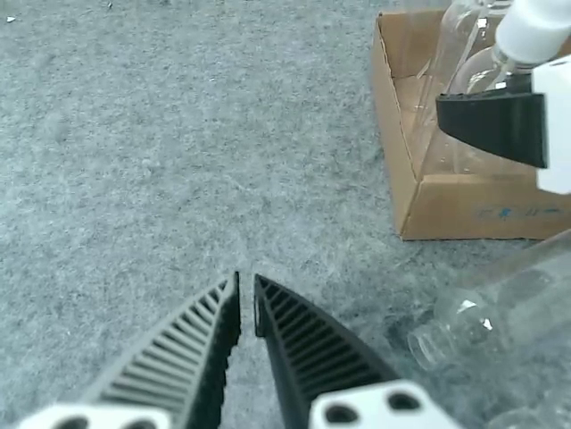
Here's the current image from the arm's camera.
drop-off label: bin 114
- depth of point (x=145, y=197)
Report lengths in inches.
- 10.5 in
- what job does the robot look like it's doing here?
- packing bottles into a box
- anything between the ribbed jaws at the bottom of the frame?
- no, nothing
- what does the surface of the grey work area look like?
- It's a mottled, felt-like grey with lighter and darker flecks.
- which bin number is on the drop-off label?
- The drop-off label says bin 114.
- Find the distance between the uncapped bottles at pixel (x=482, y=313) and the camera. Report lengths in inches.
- 7.5 in
